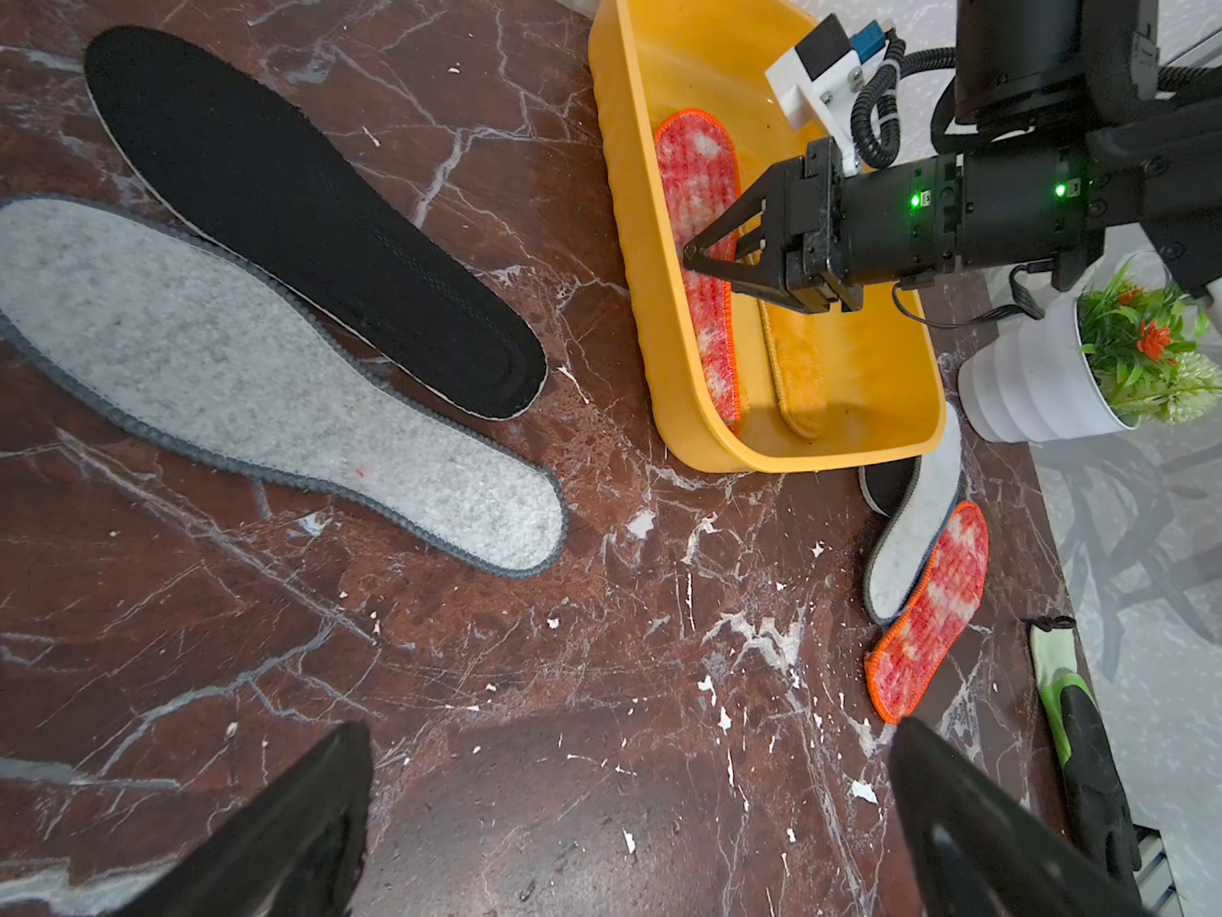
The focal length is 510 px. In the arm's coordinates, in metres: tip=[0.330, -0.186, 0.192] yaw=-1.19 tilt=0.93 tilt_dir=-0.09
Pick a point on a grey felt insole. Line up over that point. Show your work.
Grey felt insole: at (166, 332)
Going straight down, the gripper lands at: (438, 684)
Error right in the picture: about -0.125 m
Error up in the picture: about 0.132 m
Picture right, in the arm's axes = (cos(yaw), sin(yaw)) = (cos(-1.19), sin(-1.19)) = (0.372, -0.928)
Picture up, in the arm's axes = (-sin(yaw), cos(yaw)) = (0.928, 0.372)
Move = error right * picture right + error up * picture up = -0.125 * (0.372, -0.928) + 0.132 * (0.928, 0.372) = (0.076, 0.165) m
Target = tip + move = (0.330, -0.186) + (0.076, 0.165) = (0.406, -0.021) m
Length of the move = sqrt(0.076^2 + 0.165^2) = 0.182 m
Lined up before moving (within 0.02 m)? 0.182 >= 0.02, so no
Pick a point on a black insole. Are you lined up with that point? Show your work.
Black insole: at (227, 150)
Going straight down, the gripper lands at: (438, 684)
Error right in the picture: about -0.122 m
Error up in the picture: about 0.221 m
Picture right, in the arm's axes = (cos(yaw), sin(yaw)) = (cos(-1.19), sin(-1.19)) = (0.372, -0.928)
Picture up, in the arm's axes = (-sin(yaw), cos(yaw)) = (0.928, 0.372)
Move = error right * picture right + error up * picture up = -0.122 * (0.372, -0.928) + 0.221 * (0.928, 0.372) = (0.160, 0.195) m
Target = tip + move = (0.330, -0.186) + (0.160, 0.195) = (0.490, 0.009) m
Length of the move = sqrt(0.160^2 + 0.195^2) = 0.252 m
Lined up (within 0.02 m)? 0.252 >= 0.02, so no
